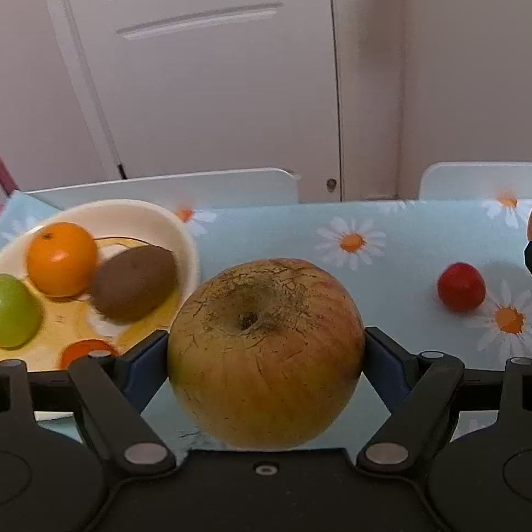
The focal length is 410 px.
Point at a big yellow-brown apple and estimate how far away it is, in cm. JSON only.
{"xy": [267, 342], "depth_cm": 11.5}
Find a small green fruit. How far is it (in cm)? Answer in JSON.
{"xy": [5, 312], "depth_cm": 24.4}
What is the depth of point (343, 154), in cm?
131.0
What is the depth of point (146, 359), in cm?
11.9
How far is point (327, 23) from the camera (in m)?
1.014
